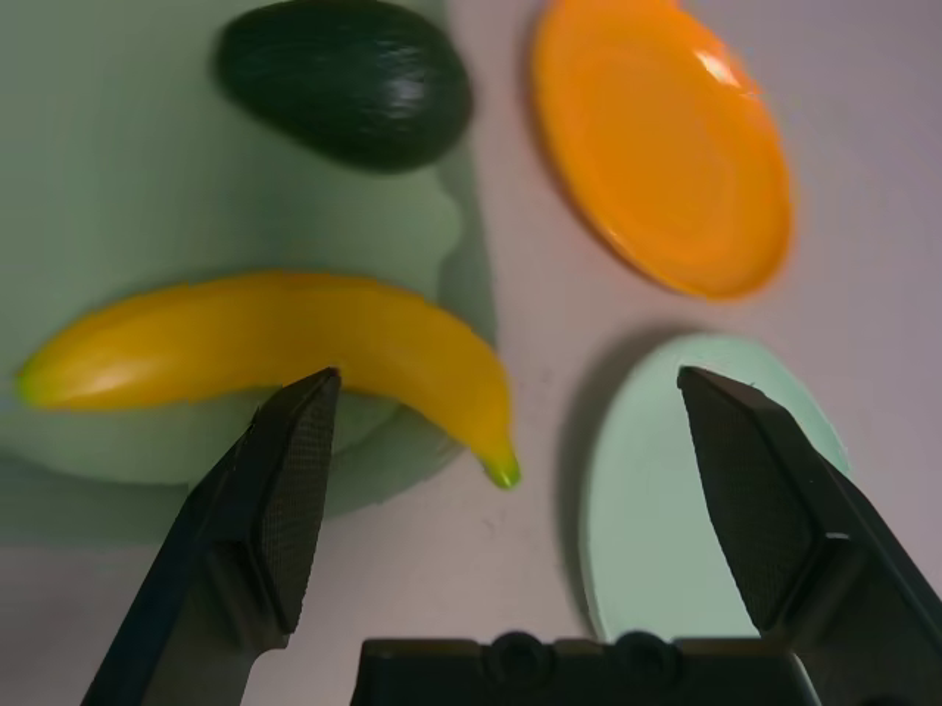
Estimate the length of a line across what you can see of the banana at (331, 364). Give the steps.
Physical span ≈ 14.7 cm
Opposite edges: (79, 321), (508, 395)
Apparent span = √((508 - 79)² + (395 - 321)²) = 435 px
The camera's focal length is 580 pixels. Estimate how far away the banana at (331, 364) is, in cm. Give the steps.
Depth = focal length · physical span / apparent span = 580 · 14.7 / 435 = 19.6 cm
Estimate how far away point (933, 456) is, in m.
0.38
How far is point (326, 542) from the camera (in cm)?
19.9
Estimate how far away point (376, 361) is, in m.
0.20
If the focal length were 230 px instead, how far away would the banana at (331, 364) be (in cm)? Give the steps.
Depth = focal length · physical span / apparent span = 230 · 14.7 / 435 = 7.8 cm
